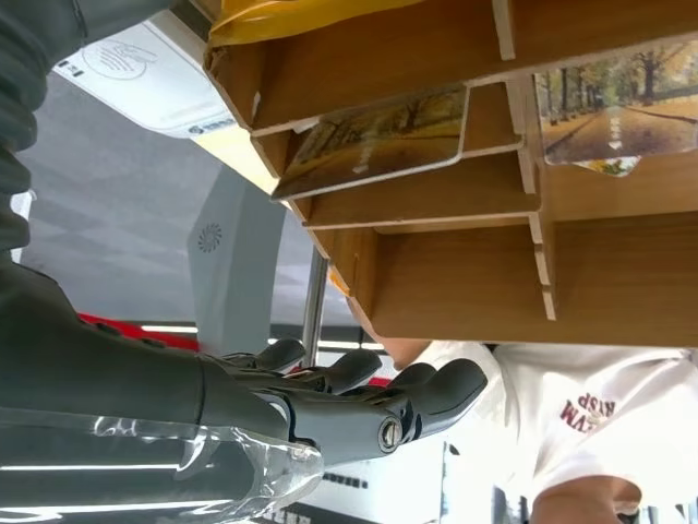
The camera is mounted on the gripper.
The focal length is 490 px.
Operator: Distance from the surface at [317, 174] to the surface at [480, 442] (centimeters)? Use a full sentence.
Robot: The surface at [480, 442] and the surface at [317, 174] are 82.5 centimeters apart.
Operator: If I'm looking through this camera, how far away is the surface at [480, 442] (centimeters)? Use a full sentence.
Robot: Looking through the camera, the surface at [480, 442] is about 85.5 centimeters away.
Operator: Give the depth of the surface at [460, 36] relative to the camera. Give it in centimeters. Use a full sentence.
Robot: From where the picture was taken, the surface at [460, 36] is about 15.4 centimeters away.
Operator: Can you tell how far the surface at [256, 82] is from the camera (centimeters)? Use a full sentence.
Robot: Relative to the camera, the surface at [256, 82] sits at a depth of 18.9 centimeters.
